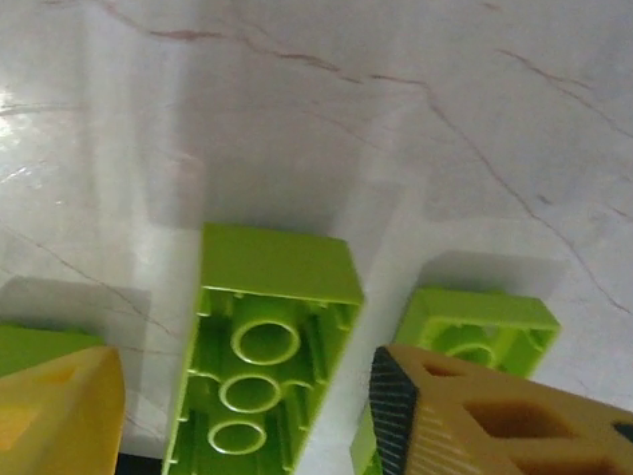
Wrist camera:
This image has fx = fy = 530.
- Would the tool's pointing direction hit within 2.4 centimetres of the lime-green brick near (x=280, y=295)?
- yes
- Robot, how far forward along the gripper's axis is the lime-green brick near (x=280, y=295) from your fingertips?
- It's 0.8 centimetres.
